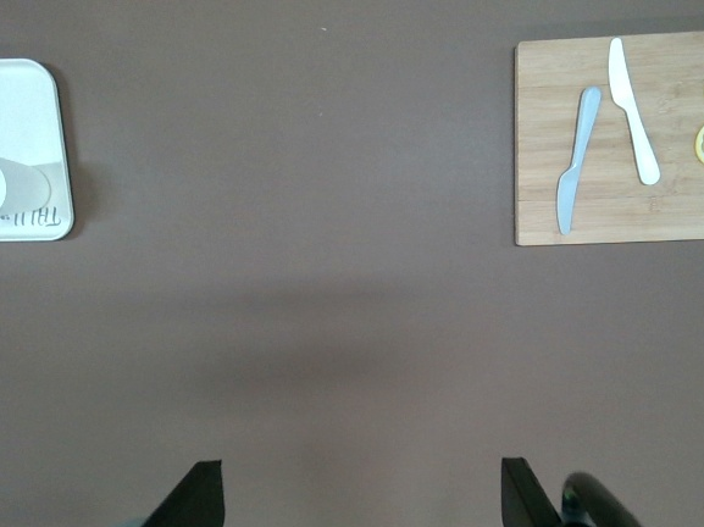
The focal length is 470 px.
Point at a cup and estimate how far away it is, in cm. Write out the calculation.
Pixel: (26, 189)
Edges: (25, 165), (25, 211)
Apparent size = 211 - 165 = 46 px
True size ≈ 5.7 cm
Distance from the camera = focal length × true size / apparent size = 470 × 5.7 / 46 = 58.2 cm
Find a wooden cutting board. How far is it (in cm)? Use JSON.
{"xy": [698, 201], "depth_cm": 57.3}
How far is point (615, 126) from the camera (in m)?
0.56
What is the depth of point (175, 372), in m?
0.64
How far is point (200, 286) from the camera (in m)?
0.62
